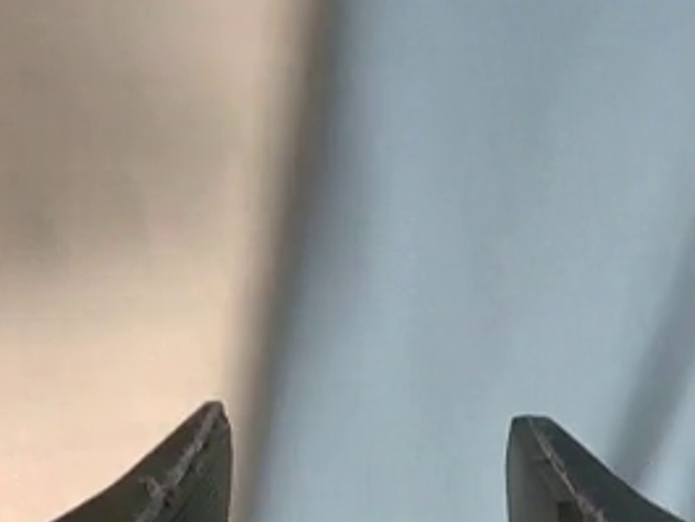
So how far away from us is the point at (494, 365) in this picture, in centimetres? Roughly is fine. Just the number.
23
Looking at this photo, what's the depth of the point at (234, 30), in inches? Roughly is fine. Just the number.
7
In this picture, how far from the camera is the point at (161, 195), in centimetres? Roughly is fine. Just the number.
18
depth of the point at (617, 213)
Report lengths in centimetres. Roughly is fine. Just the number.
23
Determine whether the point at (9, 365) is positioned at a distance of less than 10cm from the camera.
no
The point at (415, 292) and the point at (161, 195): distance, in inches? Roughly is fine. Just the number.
2
